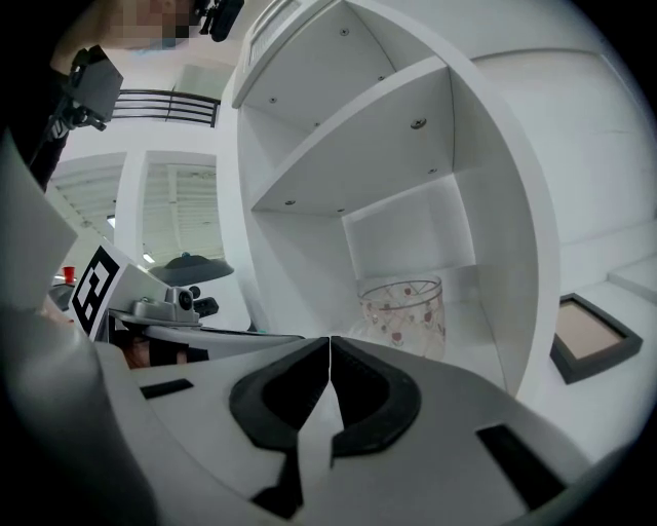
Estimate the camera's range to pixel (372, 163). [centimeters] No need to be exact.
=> 16
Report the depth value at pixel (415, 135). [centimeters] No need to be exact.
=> 11
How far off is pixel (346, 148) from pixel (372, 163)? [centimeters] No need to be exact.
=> 5
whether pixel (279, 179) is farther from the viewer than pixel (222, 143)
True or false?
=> False.
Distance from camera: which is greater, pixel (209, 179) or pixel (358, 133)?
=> pixel (209, 179)
